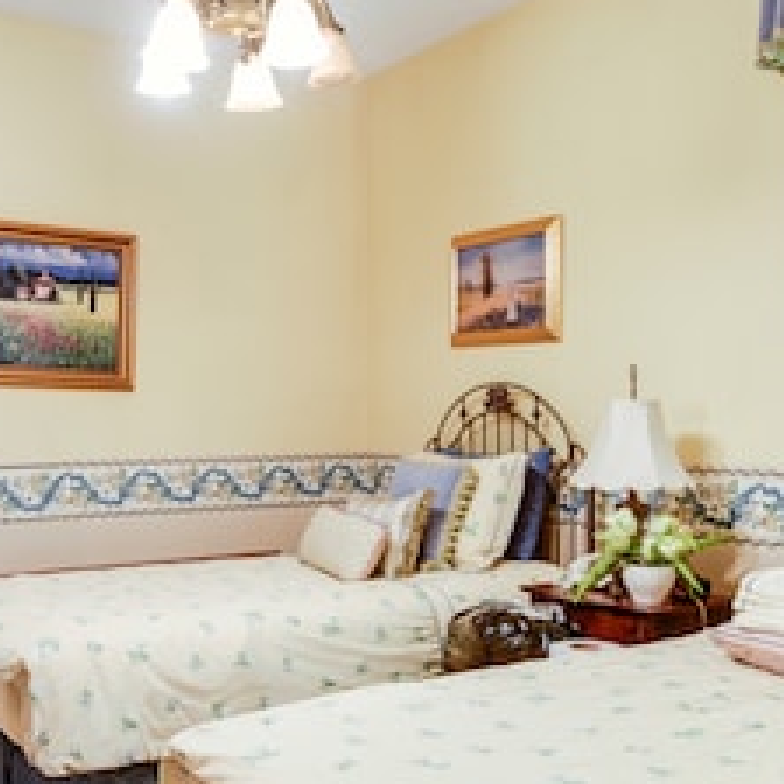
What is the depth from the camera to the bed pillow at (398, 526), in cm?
371.5
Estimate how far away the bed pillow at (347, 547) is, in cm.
373.1
